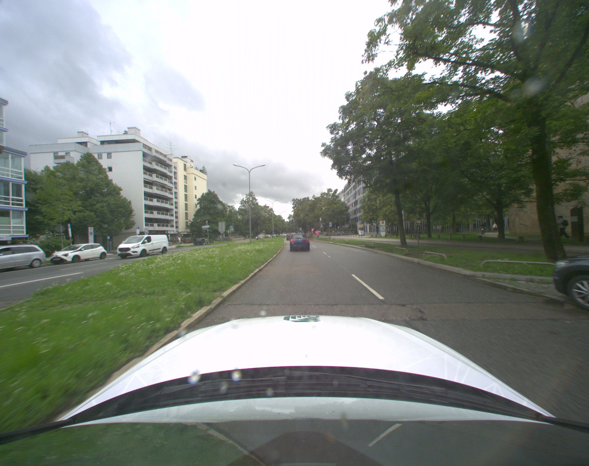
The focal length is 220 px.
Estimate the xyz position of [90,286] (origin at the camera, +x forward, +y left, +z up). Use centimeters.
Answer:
(600, 566, -148)

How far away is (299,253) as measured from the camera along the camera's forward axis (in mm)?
16401

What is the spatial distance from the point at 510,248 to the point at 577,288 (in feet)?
34.5

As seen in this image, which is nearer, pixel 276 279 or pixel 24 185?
pixel 276 279

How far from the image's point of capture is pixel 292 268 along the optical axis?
9.63 meters

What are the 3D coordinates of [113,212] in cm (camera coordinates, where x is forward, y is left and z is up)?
(4156, 3489, 350)

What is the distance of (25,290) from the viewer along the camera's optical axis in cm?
702

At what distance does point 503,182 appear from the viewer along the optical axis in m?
12.3

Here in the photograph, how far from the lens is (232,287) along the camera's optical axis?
5.95m

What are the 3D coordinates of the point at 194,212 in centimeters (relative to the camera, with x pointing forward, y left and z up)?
(6863, 3255, 596)

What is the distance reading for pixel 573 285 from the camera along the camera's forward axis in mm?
4231

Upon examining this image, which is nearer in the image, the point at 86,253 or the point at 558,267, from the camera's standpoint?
the point at 558,267

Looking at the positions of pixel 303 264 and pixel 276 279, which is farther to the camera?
pixel 303 264

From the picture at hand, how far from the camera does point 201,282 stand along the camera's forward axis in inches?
241

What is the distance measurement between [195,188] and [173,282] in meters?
71.5

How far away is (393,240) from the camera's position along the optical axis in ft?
85.5

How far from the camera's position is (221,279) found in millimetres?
6500

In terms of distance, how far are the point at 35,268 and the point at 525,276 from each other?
25720 mm

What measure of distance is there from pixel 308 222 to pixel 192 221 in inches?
1456

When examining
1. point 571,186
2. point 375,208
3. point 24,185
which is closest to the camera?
point 571,186

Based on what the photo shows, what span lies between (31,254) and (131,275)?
1423cm

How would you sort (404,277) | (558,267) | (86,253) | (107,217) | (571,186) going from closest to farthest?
(558,267) → (404,277) → (571,186) → (86,253) → (107,217)

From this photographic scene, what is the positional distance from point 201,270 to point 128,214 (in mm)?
45315
